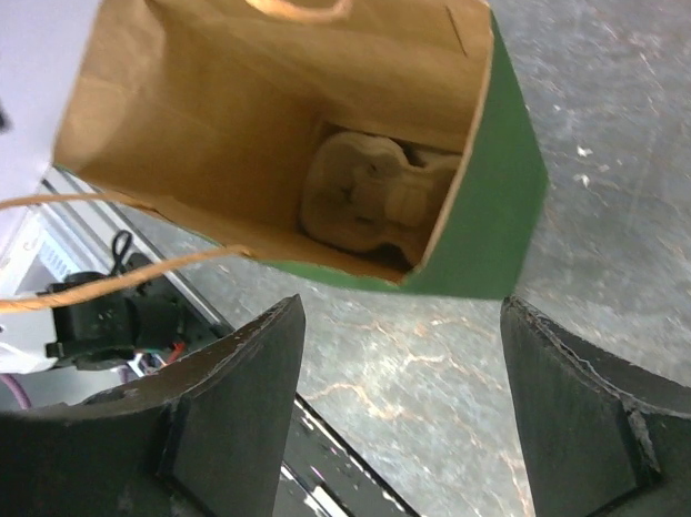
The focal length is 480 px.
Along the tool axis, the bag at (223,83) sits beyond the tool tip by 0.215 m.
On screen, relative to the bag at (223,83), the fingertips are lower.
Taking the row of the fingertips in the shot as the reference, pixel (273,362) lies below it.
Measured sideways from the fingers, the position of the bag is 0.123 m to the left.
